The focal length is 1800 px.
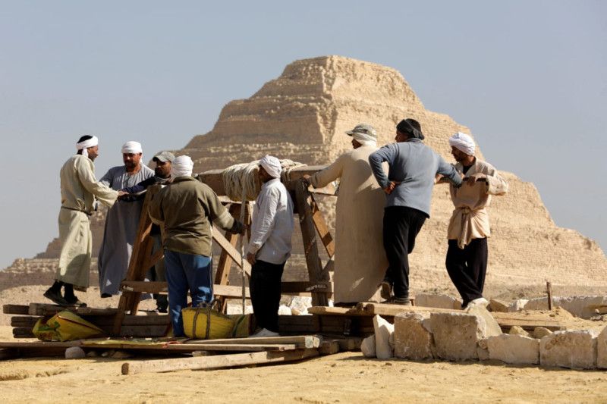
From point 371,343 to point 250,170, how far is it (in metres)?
3.47

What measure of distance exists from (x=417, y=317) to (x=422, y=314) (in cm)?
18

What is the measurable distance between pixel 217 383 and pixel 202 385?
128 mm

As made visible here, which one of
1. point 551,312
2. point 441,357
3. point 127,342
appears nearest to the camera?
point 441,357

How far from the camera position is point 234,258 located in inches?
589

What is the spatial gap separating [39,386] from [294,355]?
6.49ft

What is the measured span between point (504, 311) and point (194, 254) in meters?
6.28

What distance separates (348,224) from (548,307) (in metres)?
7.51

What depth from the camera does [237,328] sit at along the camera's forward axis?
44.1 ft

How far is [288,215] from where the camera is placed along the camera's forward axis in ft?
43.5

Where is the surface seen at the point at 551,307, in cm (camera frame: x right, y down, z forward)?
(283, 120, 2046)

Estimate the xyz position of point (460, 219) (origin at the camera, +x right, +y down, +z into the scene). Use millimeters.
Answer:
(1192, 132, 13630)

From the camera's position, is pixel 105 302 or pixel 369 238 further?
pixel 105 302

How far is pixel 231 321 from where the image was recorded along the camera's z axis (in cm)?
1345

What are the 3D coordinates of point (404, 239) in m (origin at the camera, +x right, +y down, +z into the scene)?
(0.72, 0.26, 12.78)

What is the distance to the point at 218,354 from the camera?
1257 centimetres

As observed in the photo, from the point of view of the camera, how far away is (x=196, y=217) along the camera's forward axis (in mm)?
13492

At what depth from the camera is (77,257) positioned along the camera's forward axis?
15.1 m

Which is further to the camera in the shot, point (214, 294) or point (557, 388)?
point (214, 294)

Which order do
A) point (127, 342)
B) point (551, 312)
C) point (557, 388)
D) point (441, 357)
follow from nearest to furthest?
point (557, 388), point (441, 357), point (127, 342), point (551, 312)

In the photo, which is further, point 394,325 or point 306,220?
point 306,220

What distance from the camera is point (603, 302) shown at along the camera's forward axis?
20.3m

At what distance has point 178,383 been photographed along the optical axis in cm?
1052
